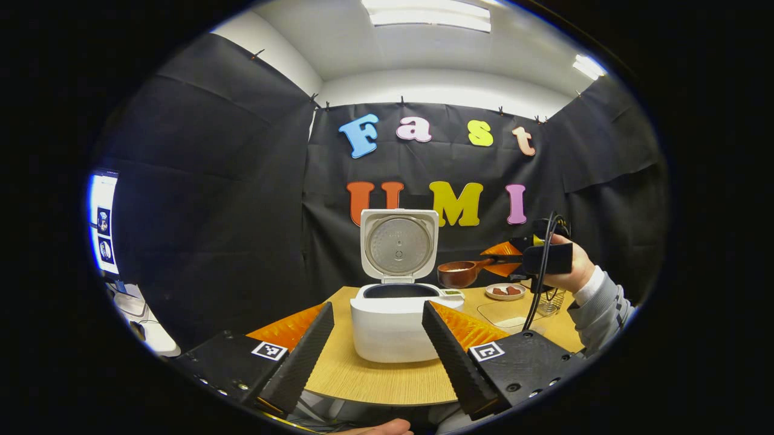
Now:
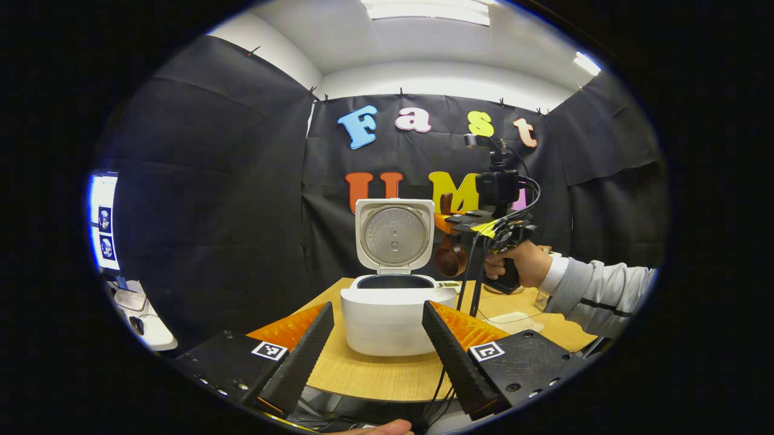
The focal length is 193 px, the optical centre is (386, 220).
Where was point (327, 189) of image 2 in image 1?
[328, 198]
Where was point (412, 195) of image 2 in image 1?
[413, 205]
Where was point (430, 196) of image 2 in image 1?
[431, 205]
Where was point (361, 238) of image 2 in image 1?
[366, 248]
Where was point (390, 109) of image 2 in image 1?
[391, 118]
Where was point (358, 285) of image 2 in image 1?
[364, 294]
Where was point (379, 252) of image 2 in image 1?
[383, 262]
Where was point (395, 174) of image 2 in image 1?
[396, 184]
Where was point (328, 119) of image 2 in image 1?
[329, 127]
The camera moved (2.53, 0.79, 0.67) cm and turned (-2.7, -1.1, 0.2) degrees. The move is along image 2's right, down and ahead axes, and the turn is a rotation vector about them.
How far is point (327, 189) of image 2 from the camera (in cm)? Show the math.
In image 1: (328, 198)
Lens distortion: small
Corrected for the turn = (328, 198) rotated by (2.7, 1.1, -0.2) degrees = (332, 189)
Shift in x = 332 − 327 = 5 px, too small to triangulate
Estimated depth ≈ 110.7 cm
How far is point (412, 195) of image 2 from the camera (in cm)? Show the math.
In image 1: (413, 205)
Lens distortion: small
Corrected for the turn = (413, 205) rotated by (2.7, 1.1, -0.2) degrees = (417, 196)
Shift in x = 417 − 412 = 5 px, too small to triangulate
Estimated depth ≈ 110.8 cm
